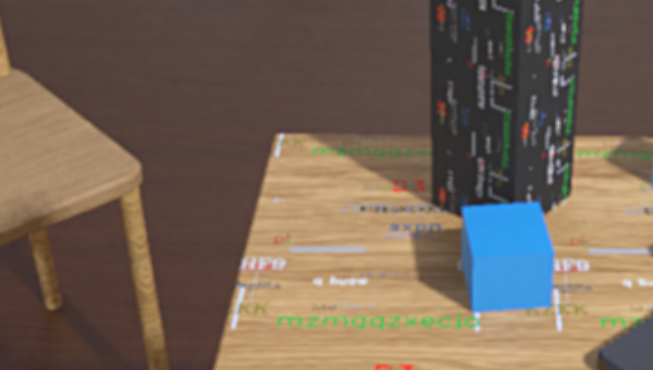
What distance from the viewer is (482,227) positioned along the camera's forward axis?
736mm

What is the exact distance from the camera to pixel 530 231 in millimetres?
730

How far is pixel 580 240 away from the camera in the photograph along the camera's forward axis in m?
0.789

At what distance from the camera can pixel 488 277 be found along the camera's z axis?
28.31 inches

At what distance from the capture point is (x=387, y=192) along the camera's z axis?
0.849 metres
